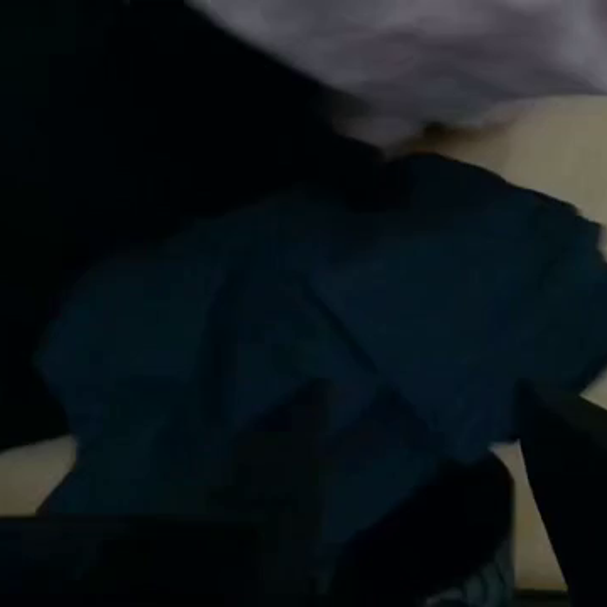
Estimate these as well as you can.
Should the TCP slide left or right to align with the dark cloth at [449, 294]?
right
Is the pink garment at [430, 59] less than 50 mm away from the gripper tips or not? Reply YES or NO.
NO
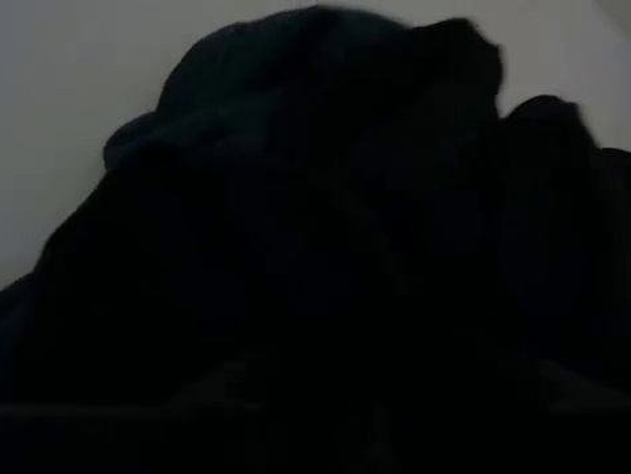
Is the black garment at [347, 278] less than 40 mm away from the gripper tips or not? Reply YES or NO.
YES
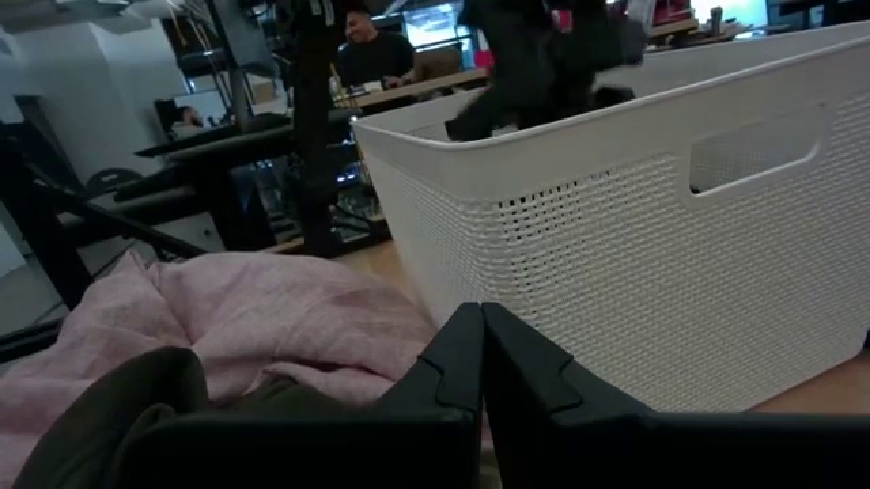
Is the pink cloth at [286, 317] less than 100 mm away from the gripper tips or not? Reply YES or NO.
NO
